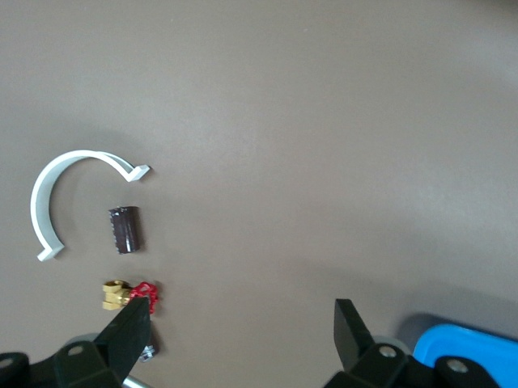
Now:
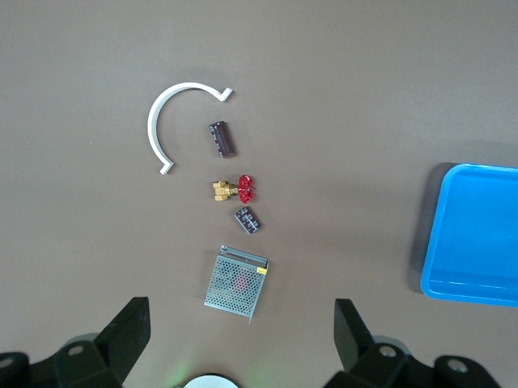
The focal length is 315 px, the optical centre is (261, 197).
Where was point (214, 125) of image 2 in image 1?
[116, 211]
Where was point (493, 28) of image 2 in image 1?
[504, 146]
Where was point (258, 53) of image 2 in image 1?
[190, 127]
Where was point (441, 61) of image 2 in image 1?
[431, 177]
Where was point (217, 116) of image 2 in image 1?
[127, 197]
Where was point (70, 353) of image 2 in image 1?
on the gripper
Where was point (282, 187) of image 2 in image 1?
[198, 304]
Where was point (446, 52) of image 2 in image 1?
[438, 165]
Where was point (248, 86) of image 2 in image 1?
[171, 165]
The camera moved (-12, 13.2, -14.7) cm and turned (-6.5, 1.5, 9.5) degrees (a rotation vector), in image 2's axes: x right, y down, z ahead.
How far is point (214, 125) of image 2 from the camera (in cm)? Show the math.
Same point in image 1: (116, 211)
Lens distortion: small
With the camera's turn undone = (116, 211) rotated by (6.5, -1.5, -9.5) degrees = (108, 200)
Disparity in x = 108 - 214 = -106 px
Pixels from centre = 108 - 261 = -153 px
Depth = (focal length * move right - pixels from centre * move ahead) / disparity = (315 * (-12) - (-153) * (-14.7)) / (-106) = (-3780 - 2249.1) / (-106) = -6029.1 / (-106) = 56.9 cm
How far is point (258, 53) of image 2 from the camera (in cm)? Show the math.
Same point in image 1: (190, 127)
Lens distortion: small
With the camera's turn undone = (190, 127) rotated by (6.5, -1.5, -9.5) degrees = (165, 102)
Disparity in x = 165 - 258 = -93 px
Pixels from centre = 165 - 261 = -96 px
Depth = (focal length * move right - pixels from centre * move ahead) / disparity = (315 * (-12) - (-96) * (-14.7)) / (-93) = (-3780 - 1411.2) / (-93) = -5191.2 / (-93) = 55.8 cm
